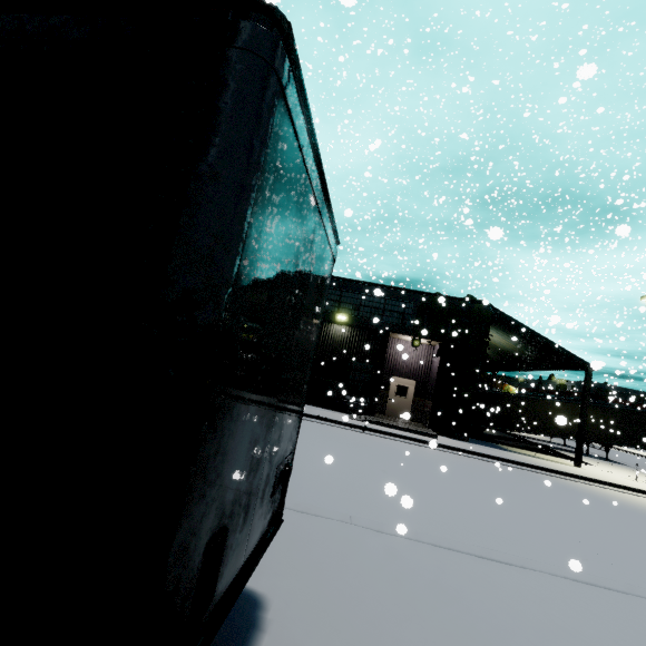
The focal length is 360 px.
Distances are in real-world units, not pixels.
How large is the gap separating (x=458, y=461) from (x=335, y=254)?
46.0 ft

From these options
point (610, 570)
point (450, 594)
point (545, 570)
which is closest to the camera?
point (450, 594)

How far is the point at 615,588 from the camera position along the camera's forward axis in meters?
5.59

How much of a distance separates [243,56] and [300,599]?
14.8ft

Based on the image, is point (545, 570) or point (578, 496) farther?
point (578, 496)

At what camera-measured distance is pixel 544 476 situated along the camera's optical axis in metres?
16.0

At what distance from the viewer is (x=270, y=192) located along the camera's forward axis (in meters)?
1.61

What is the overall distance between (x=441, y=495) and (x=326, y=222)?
906 centimetres

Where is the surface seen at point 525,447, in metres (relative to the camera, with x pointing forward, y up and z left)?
(29.57, -10.04, -16.31)

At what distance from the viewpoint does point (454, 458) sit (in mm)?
15578

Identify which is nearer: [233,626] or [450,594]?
[233,626]

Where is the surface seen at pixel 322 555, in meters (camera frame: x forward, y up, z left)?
(4.63, -3.01, 0.02)

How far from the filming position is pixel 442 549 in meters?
5.64

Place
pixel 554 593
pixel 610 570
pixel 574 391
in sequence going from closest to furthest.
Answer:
pixel 554 593
pixel 610 570
pixel 574 391

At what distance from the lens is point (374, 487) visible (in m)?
8.93

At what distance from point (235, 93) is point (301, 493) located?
7.45m

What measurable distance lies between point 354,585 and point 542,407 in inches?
1128

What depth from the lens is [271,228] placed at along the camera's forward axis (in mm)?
1715

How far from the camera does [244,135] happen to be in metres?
1.34

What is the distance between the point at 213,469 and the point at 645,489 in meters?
22.3

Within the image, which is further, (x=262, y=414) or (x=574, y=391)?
(x=574, y=391)

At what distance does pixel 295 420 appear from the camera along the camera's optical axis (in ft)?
10.8

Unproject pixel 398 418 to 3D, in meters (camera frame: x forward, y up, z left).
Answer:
(22.52, -5.94, -4.65)
